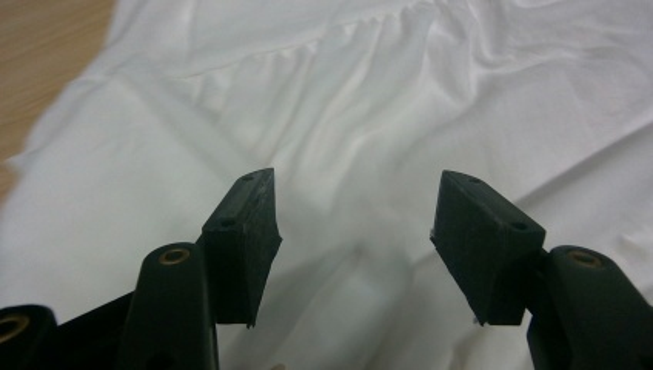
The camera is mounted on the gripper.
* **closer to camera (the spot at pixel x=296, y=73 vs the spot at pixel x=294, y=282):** the spot at pixel x=294, y=282
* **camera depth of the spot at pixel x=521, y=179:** 16.9 centimetres
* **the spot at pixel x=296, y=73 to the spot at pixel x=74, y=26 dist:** 20.2 centimetres
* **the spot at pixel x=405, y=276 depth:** 15.4 centimetres
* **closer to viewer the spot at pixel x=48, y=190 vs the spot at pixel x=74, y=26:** the spot at pixel x=48, y=190
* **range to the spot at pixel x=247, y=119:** 20.5 centimetres
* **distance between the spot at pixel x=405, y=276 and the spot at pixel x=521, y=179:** 7.8 centimetres
